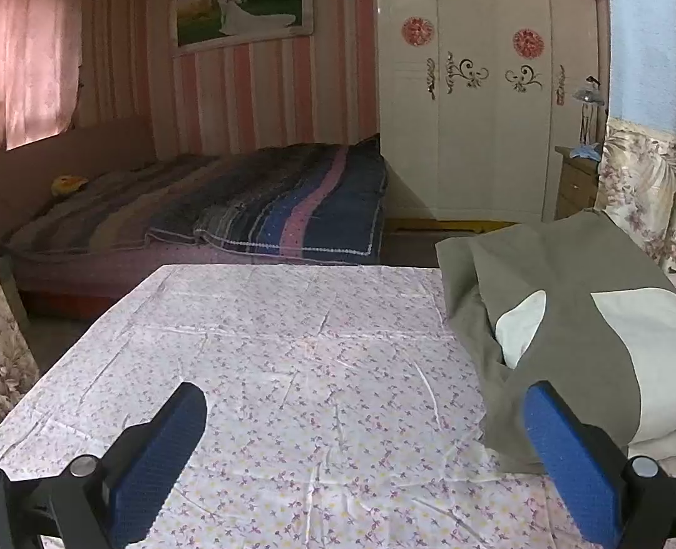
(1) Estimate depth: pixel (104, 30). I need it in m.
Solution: ~2.481 m.
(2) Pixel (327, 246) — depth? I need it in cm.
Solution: ~134.3 cm.
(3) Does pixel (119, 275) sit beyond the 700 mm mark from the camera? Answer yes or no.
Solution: Yes.
